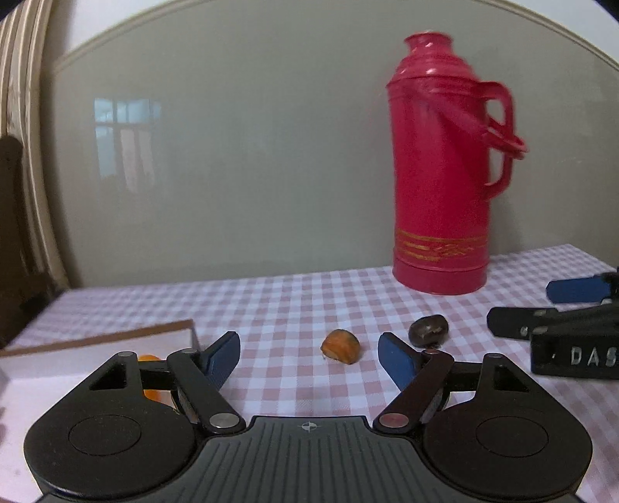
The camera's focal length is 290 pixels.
The real-world distance between the tall red thermos located at (445,163) and the small orange-brown fruit located at (341,345) is approximately 24.4 centimeters.
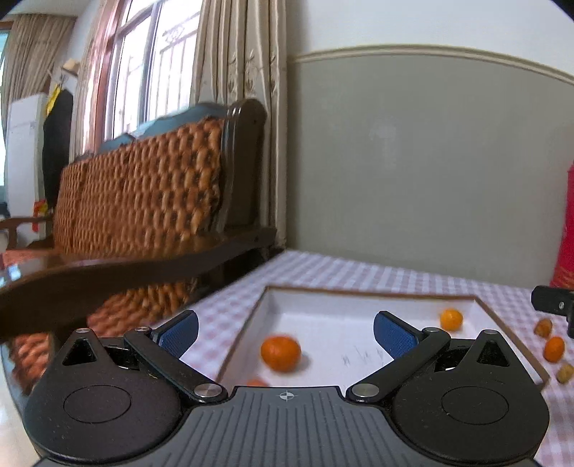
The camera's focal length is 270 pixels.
The real-world distance between the surface at (443,262) and the surface at (258,181) is approximately 50.3 centimeters.
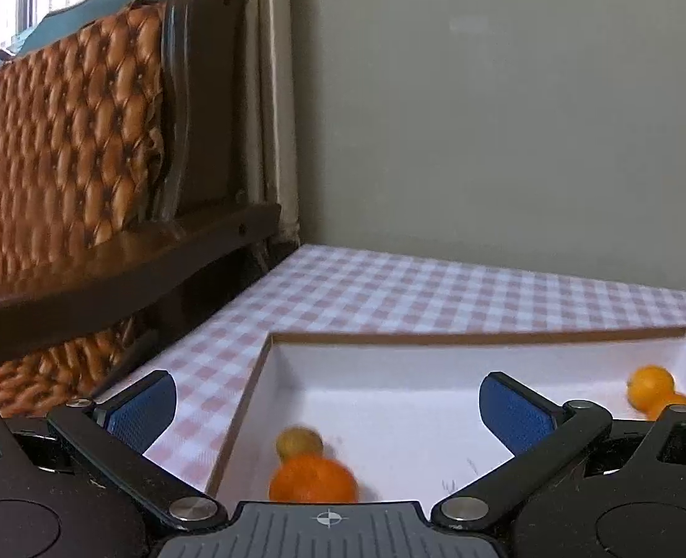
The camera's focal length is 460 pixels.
The real-world distance between the surface at (28,286) and the surface at (276,309) is approximately 23.0 centimeters.
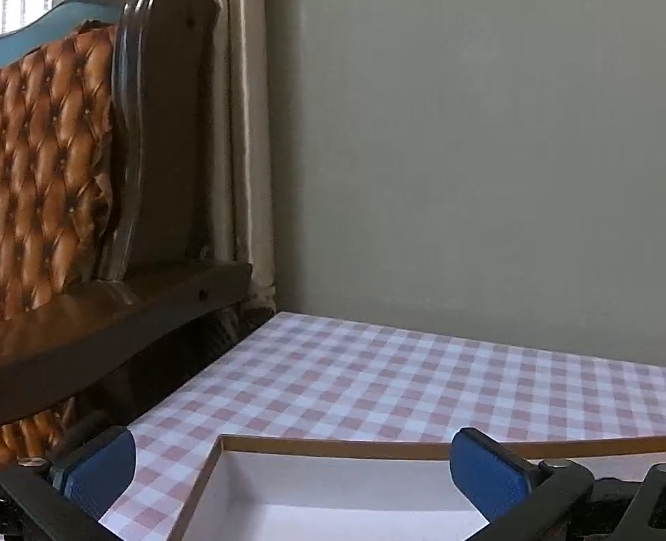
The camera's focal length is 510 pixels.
The real-world distance between the surface at (1,180) and the grey wall located at (569,145) is approximately 62.8 centimeters.
